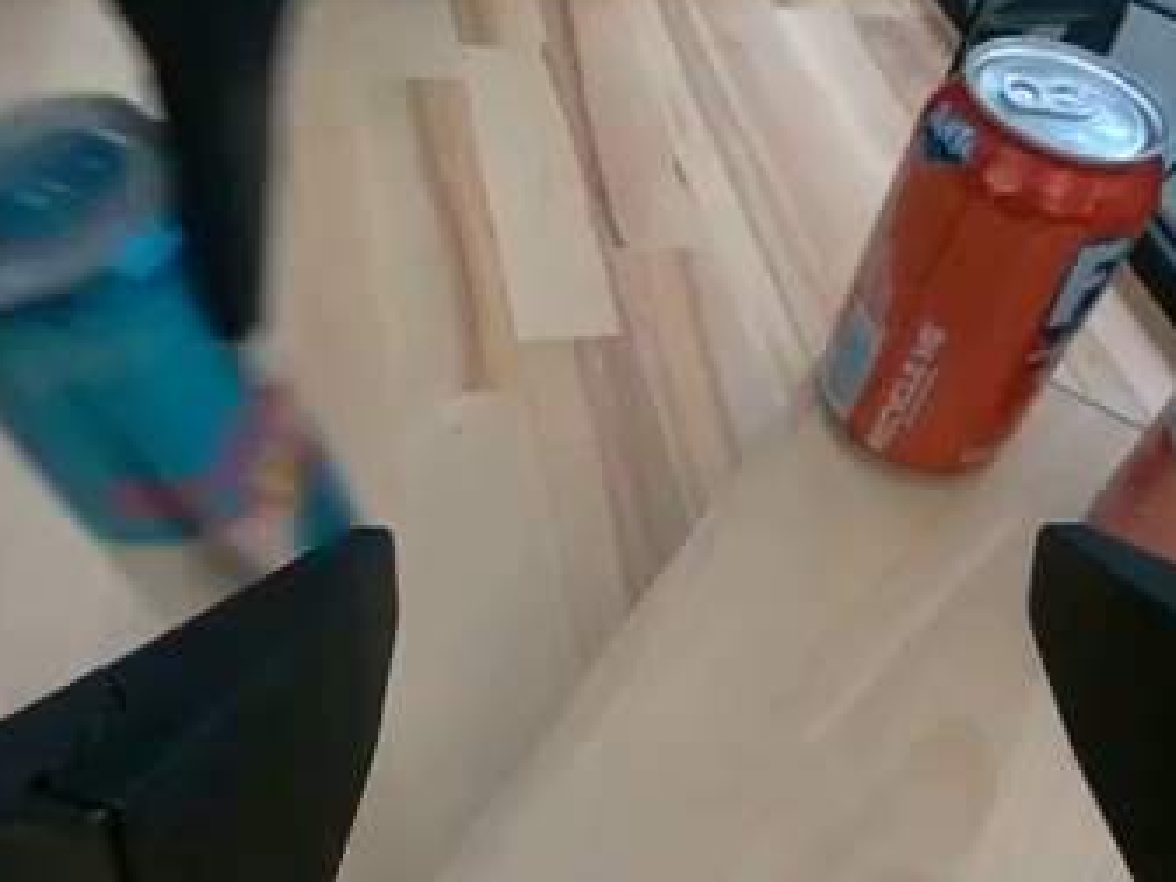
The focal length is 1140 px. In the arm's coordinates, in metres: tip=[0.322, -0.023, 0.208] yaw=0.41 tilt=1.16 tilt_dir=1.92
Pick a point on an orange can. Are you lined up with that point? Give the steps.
Orange can: at (988, 253)
Where the gripper would land if lowered vertically: below the picture
Offset right in the picture ≈ 0.095 m
Offset up in the picture ≈ 0.166 m
Picture right, in the arm's axes = (cos(yaw), sin(yaw)) = (cos(0.41), sin(0.41)) = (0.917, 0.399)
Picture up, in the arm's axes = (-sin(yaw), cos(yaw)) = (-0.399, 0.917)
Move = offset right × picture right + offset up × picture up = 0.095 × (0.917, 0.399) + 0.166 × (-0.399, 0.917) = (0.021, 0.190) m
Goal = tip + move = (0.322, -0.023) + (0.021, 0.190) = (0.343, 0.167) m
Length of the move = √(0.021² + 0.190²) = 0.191 m
Lined up (within 0.02 m)? 0.191 ≥ 0.02, so no
